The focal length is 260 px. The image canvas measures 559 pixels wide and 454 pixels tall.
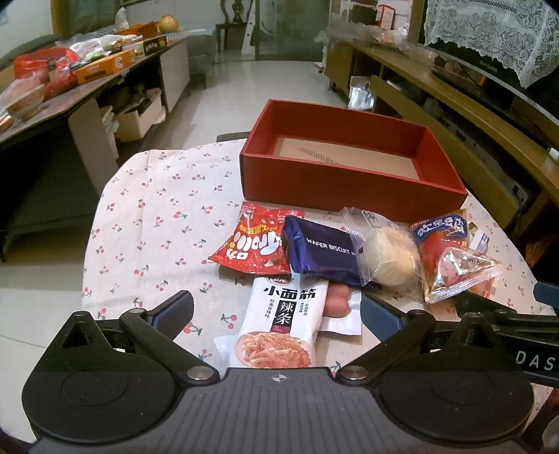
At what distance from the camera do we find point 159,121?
2.731ft

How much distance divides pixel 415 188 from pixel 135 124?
0.798 m

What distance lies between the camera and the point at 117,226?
28.2cm

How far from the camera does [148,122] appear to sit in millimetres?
762

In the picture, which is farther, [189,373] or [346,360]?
[346,360]

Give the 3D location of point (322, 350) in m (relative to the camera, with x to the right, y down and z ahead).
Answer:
(0.038, 0.099, 0.208)

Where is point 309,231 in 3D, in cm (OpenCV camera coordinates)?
(3.0, -0.5, 25.2)

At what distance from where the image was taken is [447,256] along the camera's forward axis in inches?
8.59

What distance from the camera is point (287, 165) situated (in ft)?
0.909

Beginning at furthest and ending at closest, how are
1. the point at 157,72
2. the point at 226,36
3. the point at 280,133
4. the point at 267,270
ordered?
the point at 226,36 > the point at 157,72 > the point at 280,133 > the point at 267,270

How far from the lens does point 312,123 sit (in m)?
0.410

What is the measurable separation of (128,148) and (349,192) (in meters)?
0.735

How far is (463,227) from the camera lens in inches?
9.73

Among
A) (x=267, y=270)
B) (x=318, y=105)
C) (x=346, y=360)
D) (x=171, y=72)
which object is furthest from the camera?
(x=171, y=72)

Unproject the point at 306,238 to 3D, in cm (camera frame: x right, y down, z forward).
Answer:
(2.6, 0.2, 24.3)

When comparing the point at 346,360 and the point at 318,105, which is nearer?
the point at 346,360

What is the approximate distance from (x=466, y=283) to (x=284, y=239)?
18.1cm

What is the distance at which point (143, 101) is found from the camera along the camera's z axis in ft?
2.492

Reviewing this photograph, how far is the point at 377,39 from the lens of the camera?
0.850m

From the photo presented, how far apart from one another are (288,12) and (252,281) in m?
2.763

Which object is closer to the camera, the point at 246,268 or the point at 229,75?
the point at 246,268

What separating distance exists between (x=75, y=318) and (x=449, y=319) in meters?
0.306

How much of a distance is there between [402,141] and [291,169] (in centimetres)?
25.5
